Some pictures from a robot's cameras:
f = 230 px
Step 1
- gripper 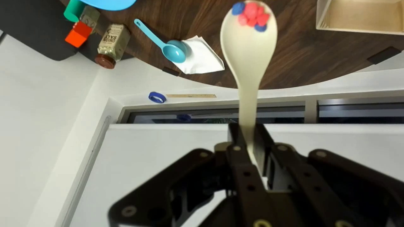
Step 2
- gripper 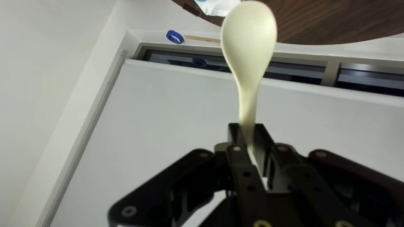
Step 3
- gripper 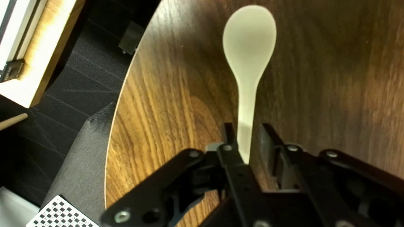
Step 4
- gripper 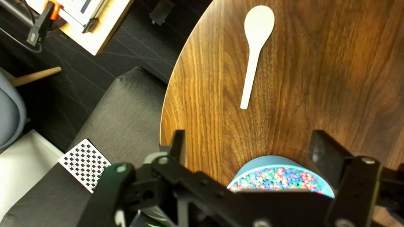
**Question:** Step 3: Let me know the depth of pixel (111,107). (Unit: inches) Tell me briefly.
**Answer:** In camera coordinates, pixel (111,107) has a depth of 44.2 inches.

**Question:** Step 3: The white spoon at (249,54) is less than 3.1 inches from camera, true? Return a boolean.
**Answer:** False

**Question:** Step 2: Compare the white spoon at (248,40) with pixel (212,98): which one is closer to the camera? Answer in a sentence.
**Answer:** Weighing the white spoon at (248,40) against pixel (212,98) for camera distance, the nearer is the white spoon at (248,40).

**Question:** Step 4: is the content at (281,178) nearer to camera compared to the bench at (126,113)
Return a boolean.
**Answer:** True

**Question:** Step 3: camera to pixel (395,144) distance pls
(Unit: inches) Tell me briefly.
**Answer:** The photo places pixel (395,144) at a depth of 8.0 inches.

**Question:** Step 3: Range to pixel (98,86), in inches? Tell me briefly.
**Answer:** The range from the camera to pixel (98,86) is 49.6 inches.

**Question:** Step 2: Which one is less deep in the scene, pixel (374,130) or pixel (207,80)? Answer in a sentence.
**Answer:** The nearer to the camera, of pixel (374,130) and pixel (207,80), is pixel (374,130).

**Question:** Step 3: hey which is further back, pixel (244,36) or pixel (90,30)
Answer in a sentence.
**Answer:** From the camera's viewpoint, the farther of pixel (244,36) and pixel (90,30) is pixel (90,30).

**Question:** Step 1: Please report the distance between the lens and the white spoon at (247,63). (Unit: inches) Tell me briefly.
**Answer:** The depth of the white spoon at (247,63) is 6.3 inches.

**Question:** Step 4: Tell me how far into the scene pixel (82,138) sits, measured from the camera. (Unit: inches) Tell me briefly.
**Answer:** The range from the camera to pixel (82,138) is 49.2 inches.

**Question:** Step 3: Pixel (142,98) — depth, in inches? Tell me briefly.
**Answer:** Measured from the camera, pixel (142,98) is 7.3 inches away.

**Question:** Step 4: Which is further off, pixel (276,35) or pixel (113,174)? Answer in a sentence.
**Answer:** Looking at pixel (276,35) and pixel (113,174), the one further back is pixel (276,35).

